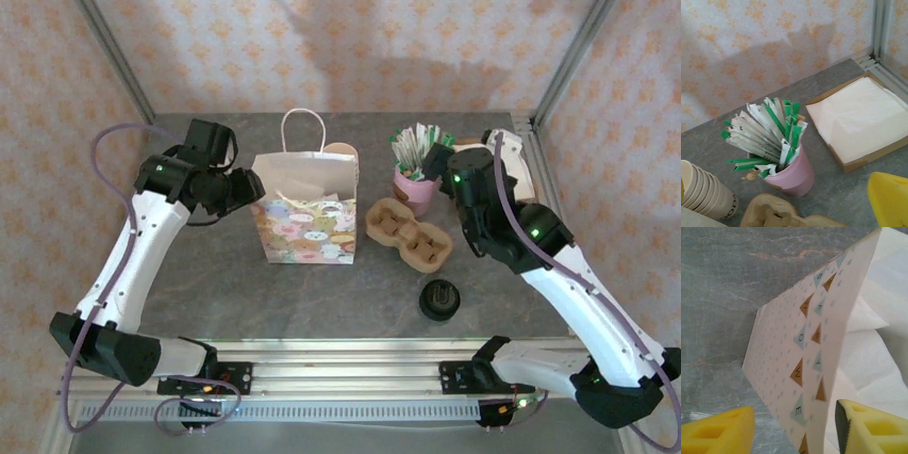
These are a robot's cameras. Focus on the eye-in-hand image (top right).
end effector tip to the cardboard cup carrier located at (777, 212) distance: 33.5 centimetres
